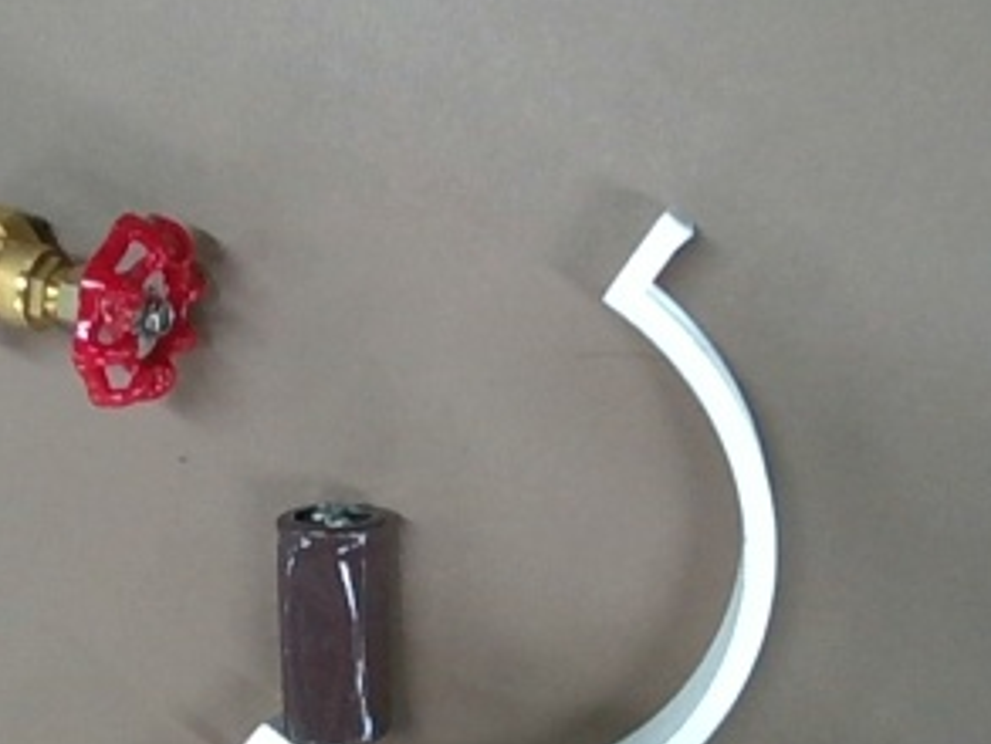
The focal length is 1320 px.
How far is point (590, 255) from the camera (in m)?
0.338
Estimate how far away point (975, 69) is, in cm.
30.9
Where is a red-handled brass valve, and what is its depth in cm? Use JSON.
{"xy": [130, 299], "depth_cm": 32.3}
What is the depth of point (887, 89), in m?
0.315
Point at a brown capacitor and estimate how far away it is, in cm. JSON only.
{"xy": [333, 546], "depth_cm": 34.6}
